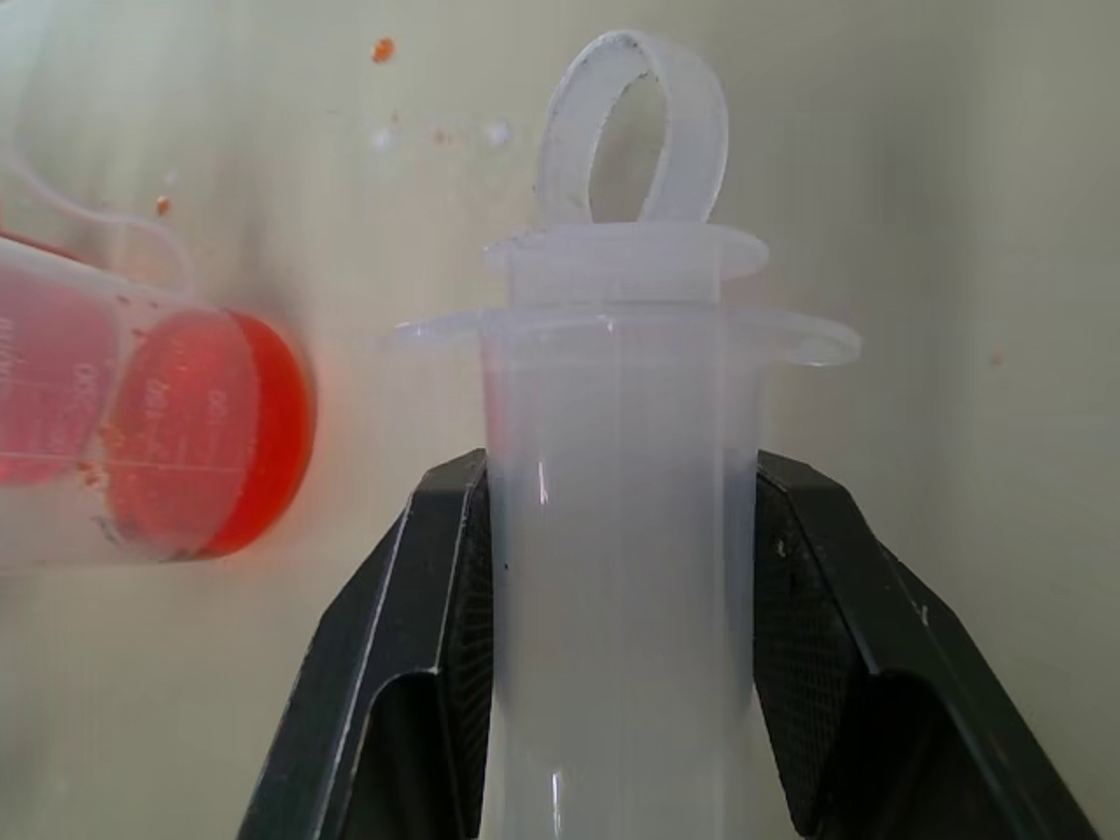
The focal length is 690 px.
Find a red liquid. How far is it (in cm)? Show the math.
Position in the image: (228, 445)
Edges: (167, 551), (252, 319)
Size in the image = sqrt((252 - 167)**2 + (551 - 319)**2) = 247 px
Real size ~ 6.0 cm
Distance from the camera = focal length * real size / size in the image = 690 * 6.0 / 247 = 16.8 cm
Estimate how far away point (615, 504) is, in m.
0.076
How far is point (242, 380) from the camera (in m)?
0.159
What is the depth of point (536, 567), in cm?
7.8
